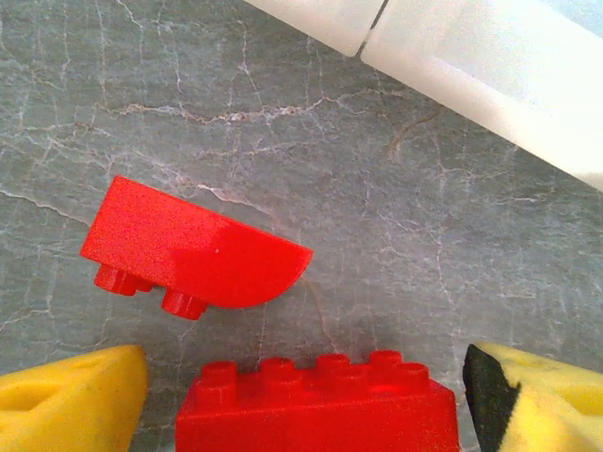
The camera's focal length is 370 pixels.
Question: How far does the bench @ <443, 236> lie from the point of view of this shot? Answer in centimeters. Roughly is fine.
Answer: 12

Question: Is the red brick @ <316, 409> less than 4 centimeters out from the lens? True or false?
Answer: false

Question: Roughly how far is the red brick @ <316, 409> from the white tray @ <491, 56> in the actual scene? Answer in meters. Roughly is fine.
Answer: 0.09

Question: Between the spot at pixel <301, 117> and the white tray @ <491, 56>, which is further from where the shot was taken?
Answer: spot at pixel <301, 117>

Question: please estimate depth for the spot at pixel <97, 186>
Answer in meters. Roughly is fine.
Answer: 0.11

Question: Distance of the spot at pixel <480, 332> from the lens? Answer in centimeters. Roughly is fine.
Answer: 12

